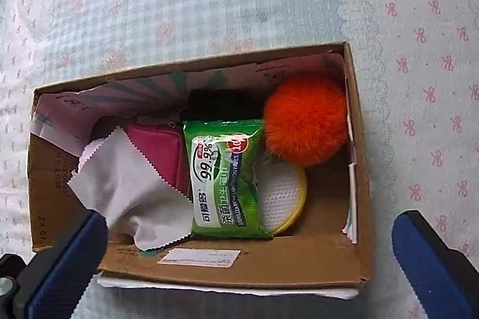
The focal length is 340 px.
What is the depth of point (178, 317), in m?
0.322
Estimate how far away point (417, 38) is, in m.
0.298
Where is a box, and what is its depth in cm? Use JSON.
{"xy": [324, 257], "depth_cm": 23.6}
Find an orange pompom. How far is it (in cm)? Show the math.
Position in the image: (306, 113)
Endpoints: (304, 74), (306, 166)
Size in pixels = √((306 − 304)² + (166 − 74)²) = 92 px
Physical size ≈ 7.2 cm
Distance from the camera = focal length × physical size ÷ size in pixels = 340 × 7.2 ÷ 92 = 26.6 cm
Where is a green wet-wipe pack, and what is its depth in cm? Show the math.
Position in the image: (224, 148)
Endpoints: (223, 121), (230, 237)
Size in pixels = √((230 − 223)² + (237 − 121)²) = 116 px
Physical size ≈ 10.2 cm
Distance from the camera = focal length × physical size ÷ size in pixels = 340 × 10.2 ÷ 116 = 29.9 cm
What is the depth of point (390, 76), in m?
0.303
